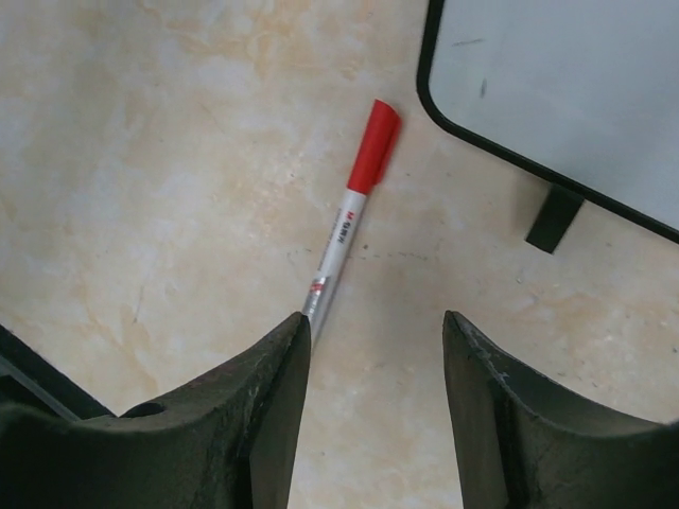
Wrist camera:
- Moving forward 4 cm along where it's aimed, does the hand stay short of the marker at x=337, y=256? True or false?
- True.
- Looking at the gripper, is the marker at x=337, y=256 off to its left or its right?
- Left.
